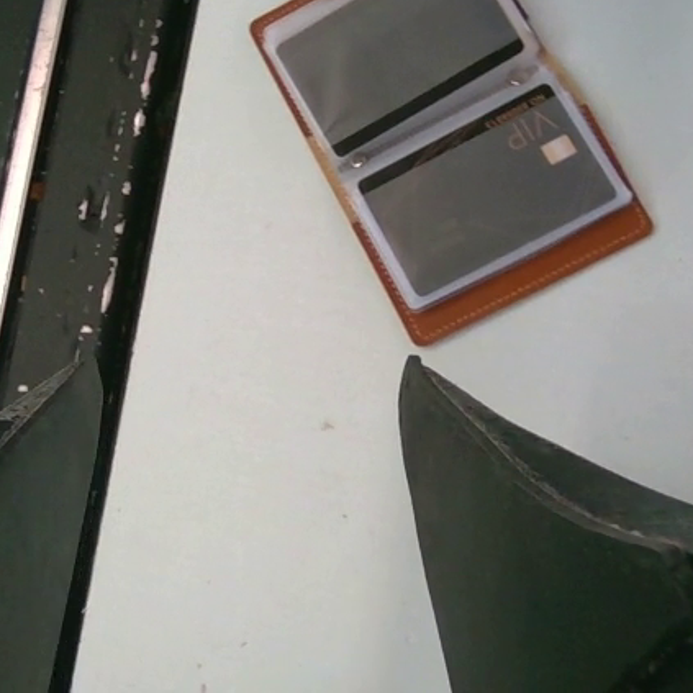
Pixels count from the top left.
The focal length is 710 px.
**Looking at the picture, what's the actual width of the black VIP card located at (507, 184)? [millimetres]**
Roughly 57mm

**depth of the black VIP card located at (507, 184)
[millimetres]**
Roughly 276mm

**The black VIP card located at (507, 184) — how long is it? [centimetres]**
Roughly 8.8cm

